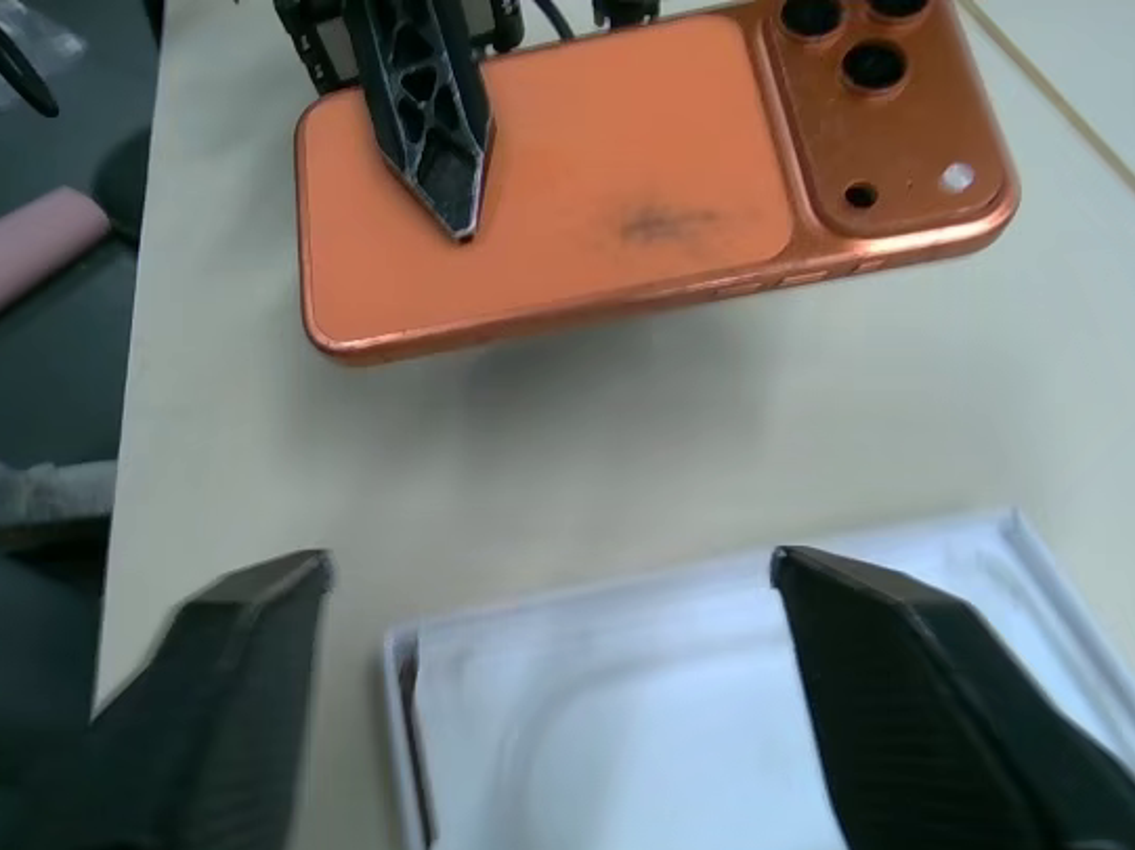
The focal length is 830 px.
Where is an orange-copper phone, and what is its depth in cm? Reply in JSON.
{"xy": [731, 152], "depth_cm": 16.6}
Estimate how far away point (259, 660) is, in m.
0.07
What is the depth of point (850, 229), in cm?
15.8
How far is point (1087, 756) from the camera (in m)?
0.06
